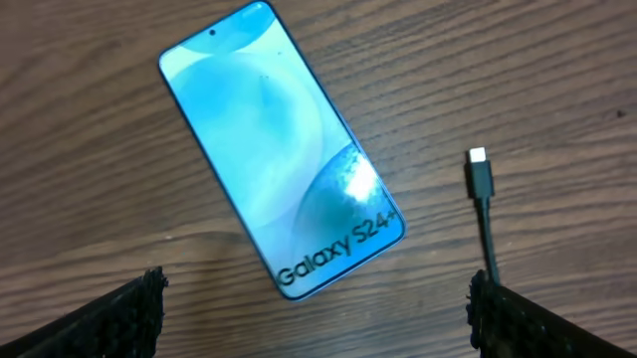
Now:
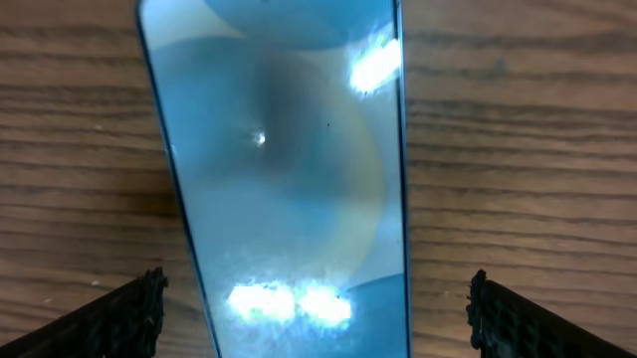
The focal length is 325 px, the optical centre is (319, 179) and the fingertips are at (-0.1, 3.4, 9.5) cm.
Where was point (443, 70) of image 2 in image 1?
[319, 31]
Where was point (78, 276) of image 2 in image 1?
[157, 236]
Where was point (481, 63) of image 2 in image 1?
[337, 21]
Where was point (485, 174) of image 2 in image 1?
[375, 72]
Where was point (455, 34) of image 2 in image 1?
[316, 15]
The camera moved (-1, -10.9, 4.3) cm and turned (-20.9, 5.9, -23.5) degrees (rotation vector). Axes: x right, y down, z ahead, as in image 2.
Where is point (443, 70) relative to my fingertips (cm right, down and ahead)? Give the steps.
Match in image 1: (319, 31)
Lens distortion: small
Without the rotation = (319, 31) rotated by (20.9, -5.9, 23.5) degrees = (386, -135)
Parallax in y = -135 - 70 = -205 px
Pixels from centre = -135 - 179 = -314 px
Depth = (focal length * move down - pixels from centre * move ahead) / parallax = (325 * (-10.9) - (-314) * 4.3) / (-205) = (-3542.5 - (-1350.2)) / (-205) = -2192.3 / (-205) = 10.7 cm
Right of the camera = (x - centre x) * depth / focal length = (443 - 319) * 10.7 / 325 = 4.1 cm
Down from the camera = (y - centre y) * depth / focal length = (70 - 179) * 10.7 / 325 = -3.6 cm
Offset = (right, down, depth) - fingertips = (4.1, -3.6, 10.7) - (-0.1, 3.4, 9.5) = (4.2, -7.0, 1.2) cm
Would closing now pinch that exact spot? no
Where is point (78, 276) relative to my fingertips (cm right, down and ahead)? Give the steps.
Match in image 1: (157, 236)
Lens distortion: small
Without the rotation = (157, 236) rotated by (20.9, -5.9, 23.5) degrees = (120, 34)
Parallax in y = 34 - 276 = -242 px
Pixels from centre = 34 - 179 = -145 px
Depth = (focal length * move down - pixels from centre * move ahead) / parallax = (325 * (-10.9) - (-145) * 4.3) / (-242) = (-3542.5 - (-623.5)) / (-242) = -2919 / (-242) = 12.1 cm
Right of the camera ~ -9.1 cm
Down from the camera ~ 3.7 cm
Offset = (right, down, depth) - fingertips = (-9.1, 3.7, 12.1) - (-0.1, 3.4, 9.5) = (-9.0, 0.3, 2.6) cm
Would closing now pinch that exact spot? no
